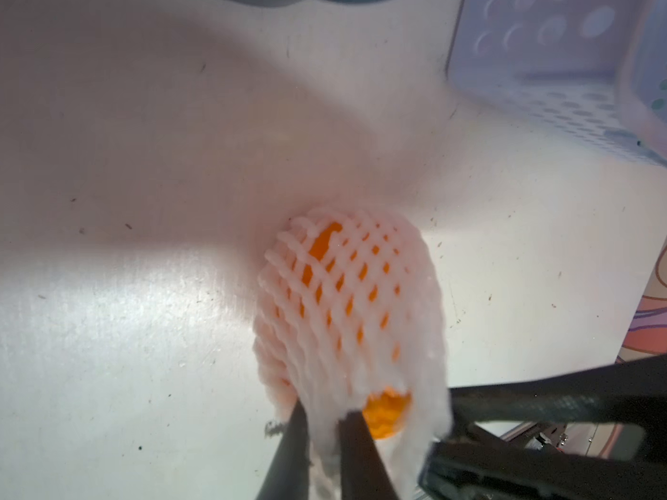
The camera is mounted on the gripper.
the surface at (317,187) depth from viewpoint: 14.6 cm
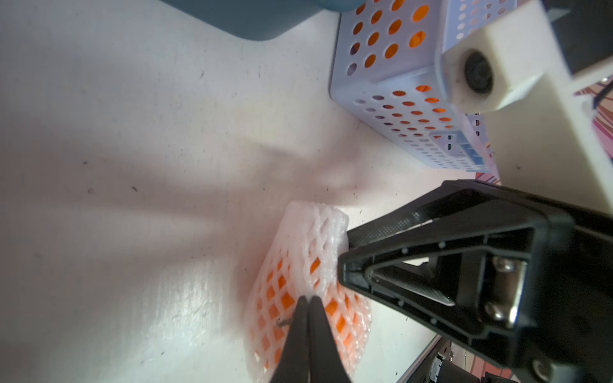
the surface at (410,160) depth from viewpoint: 27.0 cm
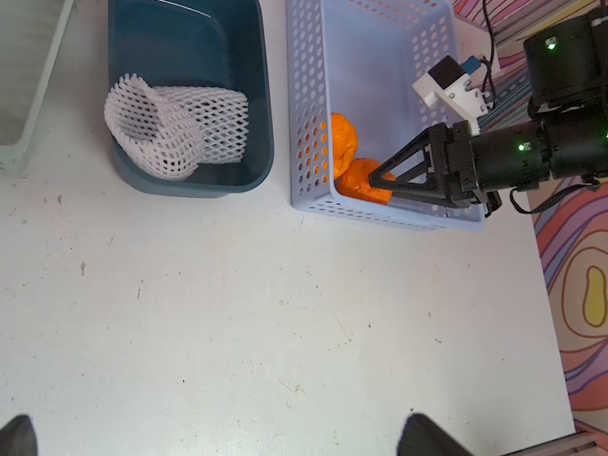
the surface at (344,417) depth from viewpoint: 45.2 cm
